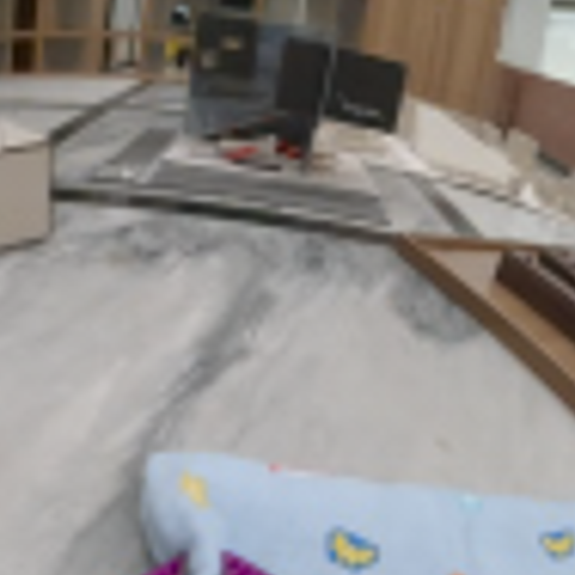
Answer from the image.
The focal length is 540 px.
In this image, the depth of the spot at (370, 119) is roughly 65.0 cm.
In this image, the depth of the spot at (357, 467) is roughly 26.5 cm.
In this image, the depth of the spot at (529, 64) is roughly 640.9 cm.
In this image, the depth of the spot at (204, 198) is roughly 56.8 cm.
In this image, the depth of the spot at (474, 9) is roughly 241.8 cm.
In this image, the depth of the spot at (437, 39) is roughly 250.5 cm.
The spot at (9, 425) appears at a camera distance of 23.6 cm.
